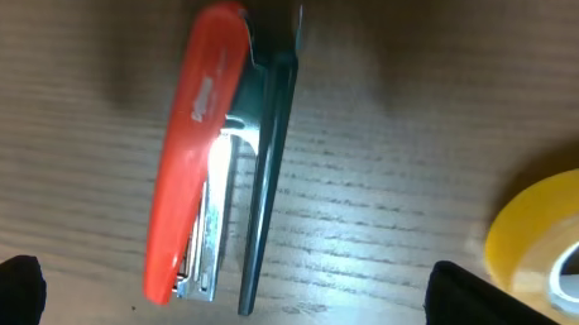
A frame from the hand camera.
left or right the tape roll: right
